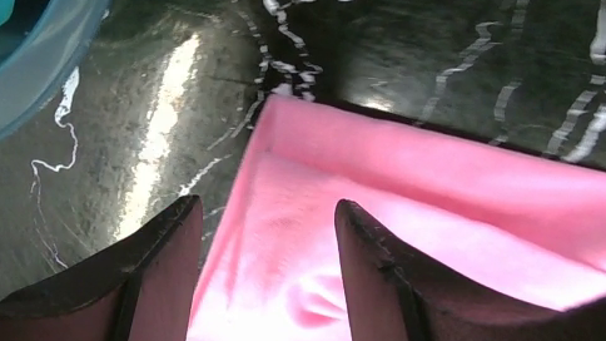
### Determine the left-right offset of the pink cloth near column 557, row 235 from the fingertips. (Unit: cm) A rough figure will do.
right by 11

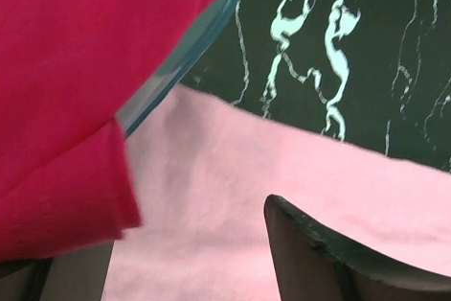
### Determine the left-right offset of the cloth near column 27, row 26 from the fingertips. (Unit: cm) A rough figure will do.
left by 6

